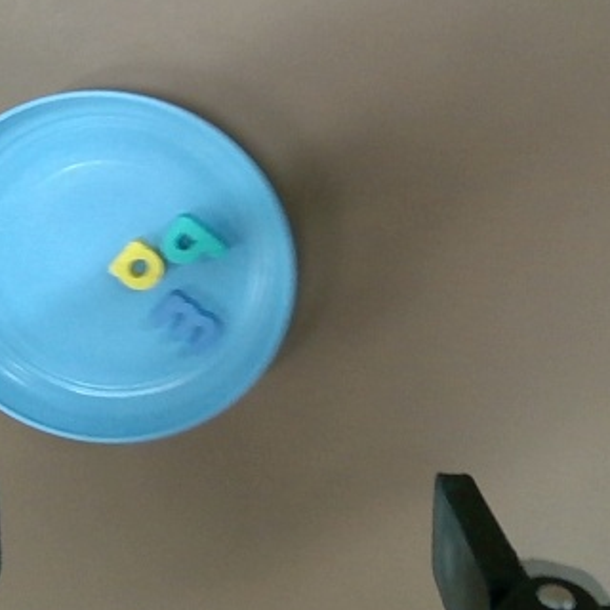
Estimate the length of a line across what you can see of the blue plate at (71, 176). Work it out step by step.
True size ≈ 19.5 cm
Edges: (104, 92), (104, 441)
Apparent size = 441 - 92 = 349 px
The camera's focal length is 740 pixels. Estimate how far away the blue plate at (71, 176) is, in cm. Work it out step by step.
Distance from the camera = focal length × true size / apparent size = 740 × 19.5 / 349 = 41.3 cm
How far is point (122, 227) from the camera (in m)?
0.40
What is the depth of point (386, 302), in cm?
42.4
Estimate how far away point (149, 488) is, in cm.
45.0
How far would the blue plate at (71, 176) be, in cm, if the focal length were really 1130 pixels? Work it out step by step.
Distance from the camera = focal length × true size / apparent size = 1130 × 19.5 / 349 = 63.1 cm
